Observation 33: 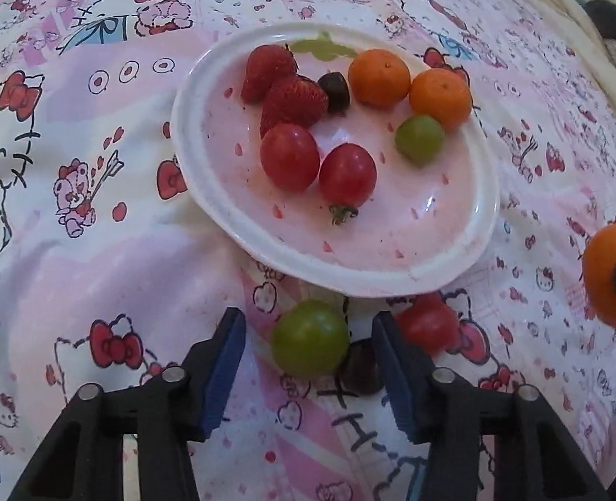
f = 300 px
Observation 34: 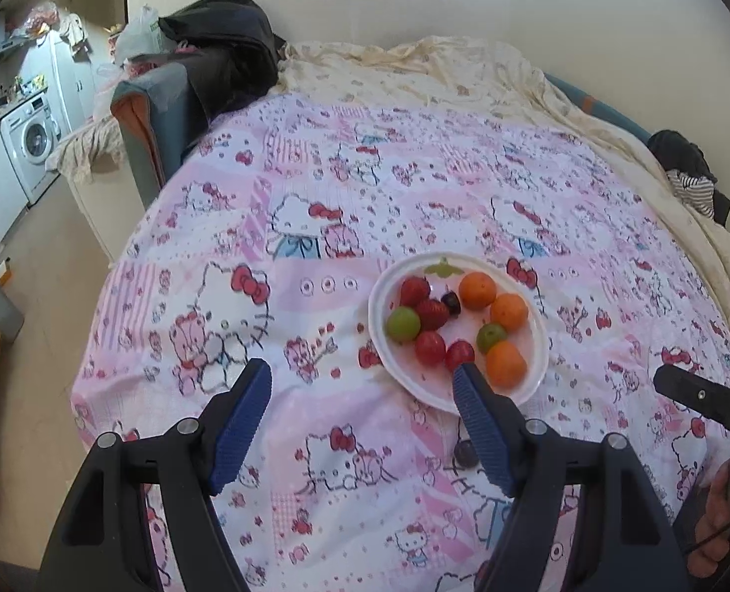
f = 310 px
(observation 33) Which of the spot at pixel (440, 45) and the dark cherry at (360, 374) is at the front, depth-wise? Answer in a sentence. Between the spot at pixel (440, 45) and the dark cherry at (360, 374), the one that comes first in depth is the dark cherry at (360, 374).
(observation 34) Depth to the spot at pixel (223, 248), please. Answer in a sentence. The camera is separated from the spot at pixel (223, 248) by 299 mm.
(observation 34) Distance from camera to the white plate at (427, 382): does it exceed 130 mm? Yep
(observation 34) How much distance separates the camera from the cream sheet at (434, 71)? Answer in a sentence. Measured from the camera, the cream sheet at (434, 71) is 1043 mm away.
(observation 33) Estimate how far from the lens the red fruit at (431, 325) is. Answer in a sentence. Measured from the camera, the red fruit at (431, 325) is 127 mm away.
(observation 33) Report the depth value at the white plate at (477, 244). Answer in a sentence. The camera sees the white plate at (477, 244) at a depth of 145 mm.
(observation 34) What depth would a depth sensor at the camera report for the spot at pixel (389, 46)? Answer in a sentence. In camera coordinates, the spot at pixel (389, 46) has a depth of 1175 mm.
